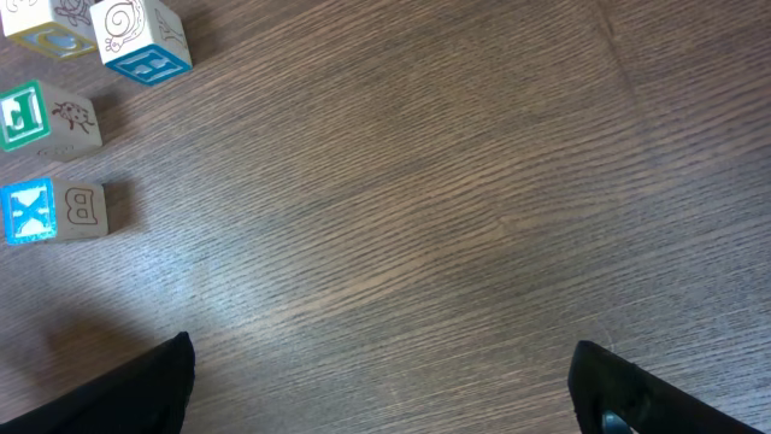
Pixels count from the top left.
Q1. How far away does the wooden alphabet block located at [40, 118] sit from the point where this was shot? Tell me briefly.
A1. I'd estimate 19.1 centimetres.

